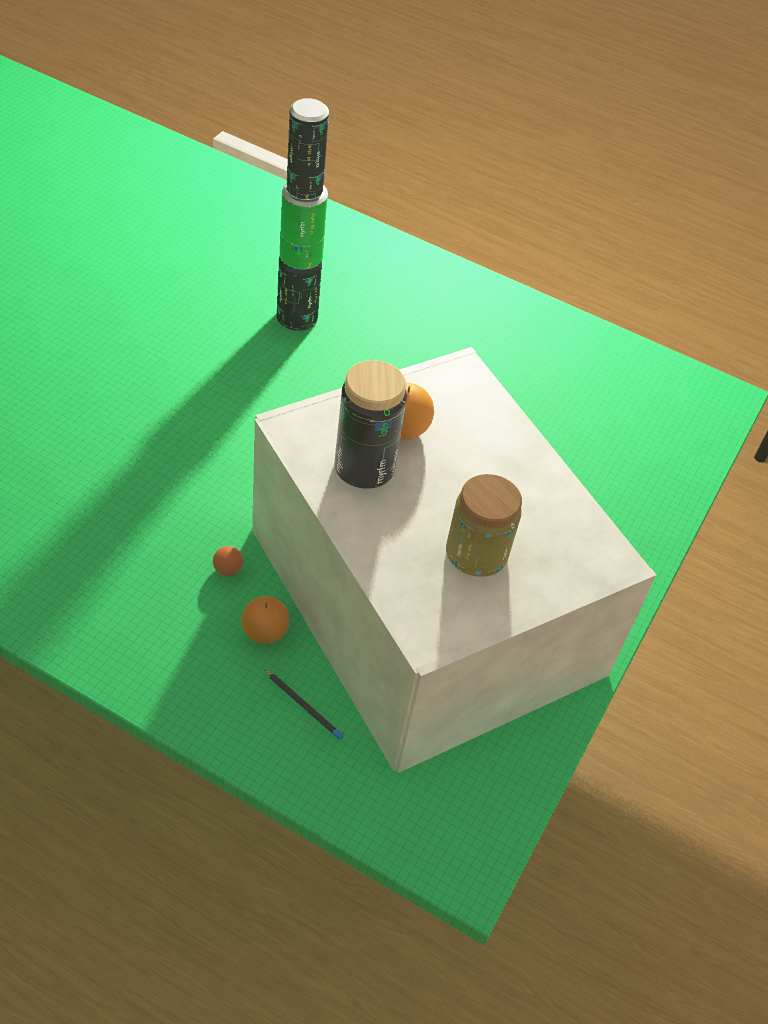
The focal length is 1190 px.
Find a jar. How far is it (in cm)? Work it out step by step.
Pixel: (484, 525)
Endpoints: (472, 575), (497, 475)
Apparent span = √((497 − 472)² + (575 − 475)²) = 103 px
Real span ≈ 11.6 cm
Depth = focal length × real span ÷ apparent span = 1190 × 11.6 ÷ 103 = 134.0 cm
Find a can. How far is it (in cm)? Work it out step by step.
Pixel: (302, 230)
Endpoints: (280, 226), (324, 228)
Apparent span = √((324 − 280)² + (228 − 226)²) = 44 px
Real span ≈ 6.4 cm
Depth = focal length × real span ÷ apparent span = 1190 × 6.4 ÷ 44 = 173.1 cm
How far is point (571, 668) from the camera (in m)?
1.439
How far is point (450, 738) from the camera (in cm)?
141.0
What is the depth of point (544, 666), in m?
1.390
